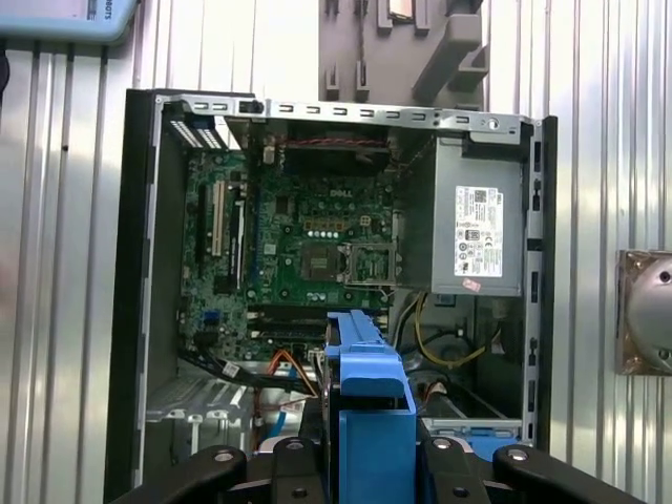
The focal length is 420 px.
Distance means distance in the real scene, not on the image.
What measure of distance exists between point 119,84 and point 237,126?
9.26 inches

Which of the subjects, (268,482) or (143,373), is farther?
(143,373)

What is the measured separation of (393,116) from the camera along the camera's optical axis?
13.57 inches

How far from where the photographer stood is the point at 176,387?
1.383ft

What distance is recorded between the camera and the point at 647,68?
543 millimetres

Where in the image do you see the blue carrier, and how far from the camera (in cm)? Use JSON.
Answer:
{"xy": [364, 392], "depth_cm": 11.8}

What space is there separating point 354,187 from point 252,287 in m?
0.169

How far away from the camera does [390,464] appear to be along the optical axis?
115mm

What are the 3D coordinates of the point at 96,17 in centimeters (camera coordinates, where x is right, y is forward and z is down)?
(-27.4, 47.2, -27.7)

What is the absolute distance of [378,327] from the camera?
487mm

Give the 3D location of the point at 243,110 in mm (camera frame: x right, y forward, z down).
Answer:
(-74, 337, -120)

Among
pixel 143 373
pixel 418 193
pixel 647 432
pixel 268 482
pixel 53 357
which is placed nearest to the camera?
pixel 268 482

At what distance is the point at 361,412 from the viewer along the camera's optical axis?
11.8 cm

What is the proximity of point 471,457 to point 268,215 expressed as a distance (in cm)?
40.7

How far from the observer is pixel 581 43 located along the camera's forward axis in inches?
21.28

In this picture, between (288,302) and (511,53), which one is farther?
(511,53)

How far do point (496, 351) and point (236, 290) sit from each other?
0.287 meters

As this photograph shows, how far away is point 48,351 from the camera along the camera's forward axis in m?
0.488
